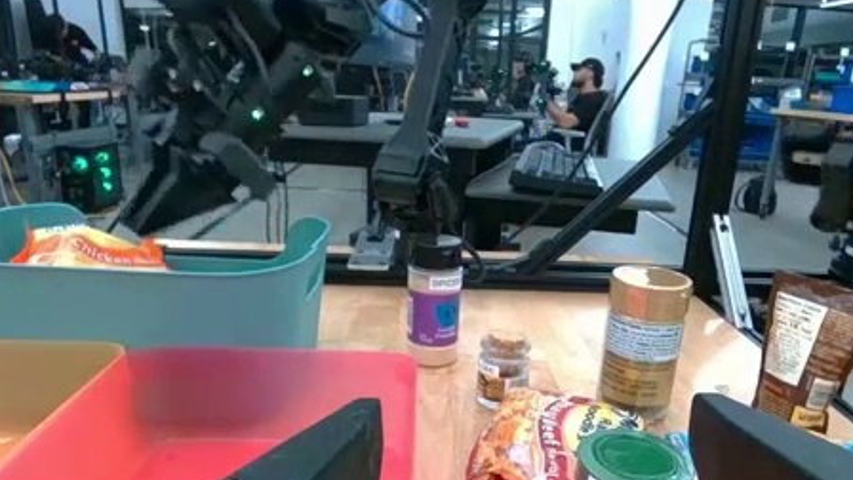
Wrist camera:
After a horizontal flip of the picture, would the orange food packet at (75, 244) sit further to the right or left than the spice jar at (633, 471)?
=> right
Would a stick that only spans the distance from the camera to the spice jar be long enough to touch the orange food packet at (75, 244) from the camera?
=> no
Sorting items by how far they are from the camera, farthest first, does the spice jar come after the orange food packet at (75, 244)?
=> yes
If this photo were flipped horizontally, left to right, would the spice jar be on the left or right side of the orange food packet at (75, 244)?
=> left
